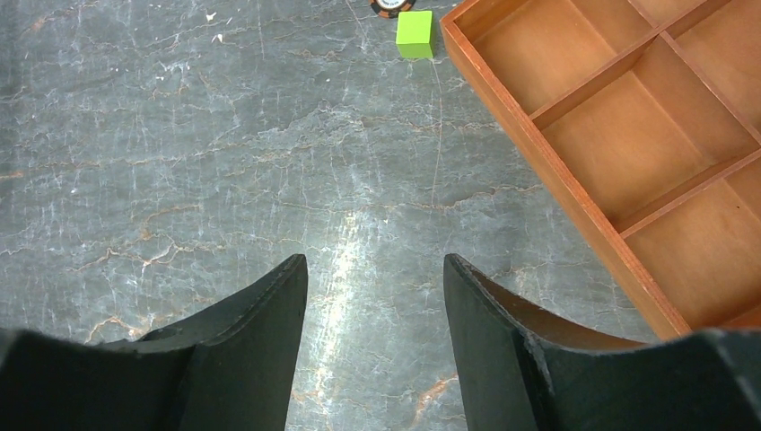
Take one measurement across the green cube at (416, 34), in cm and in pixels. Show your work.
Actual size ≈ 2.6 cm
Opposite edges: (397, 34), (432, 34)
Size in pixels = 432 − 397 = 35 px
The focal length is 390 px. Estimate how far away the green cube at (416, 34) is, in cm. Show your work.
Depth = focal length × actual size / size in pixels = 390 × 2.6 / 35 = 29.0 cm
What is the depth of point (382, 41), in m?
0.312
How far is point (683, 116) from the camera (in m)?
0.238
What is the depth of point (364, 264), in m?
0.303
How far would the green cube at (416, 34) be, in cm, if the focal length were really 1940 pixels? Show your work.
Depth = focal length × actual size / size in pixels = 1940 × 2.6 / 35 = 144.1 cm
